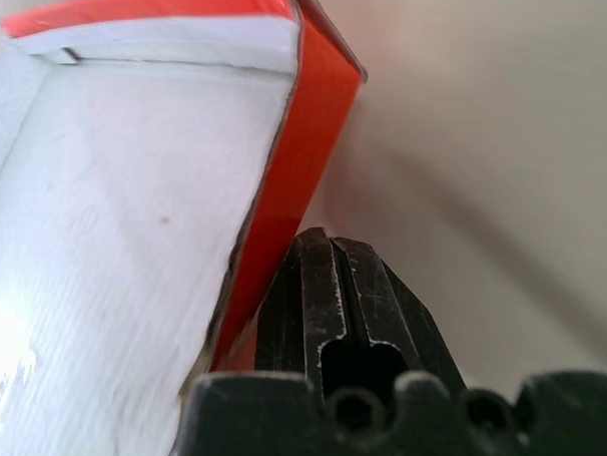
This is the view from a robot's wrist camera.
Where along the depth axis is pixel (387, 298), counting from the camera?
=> 0.069 metres
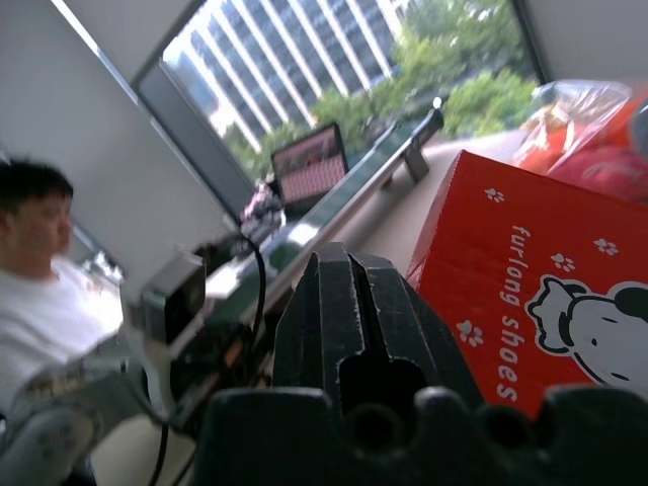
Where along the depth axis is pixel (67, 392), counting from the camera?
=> 0.295 metres
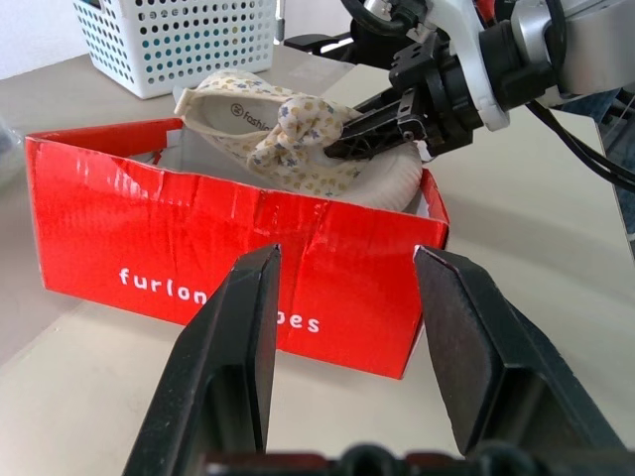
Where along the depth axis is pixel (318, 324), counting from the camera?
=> 0.199 metres
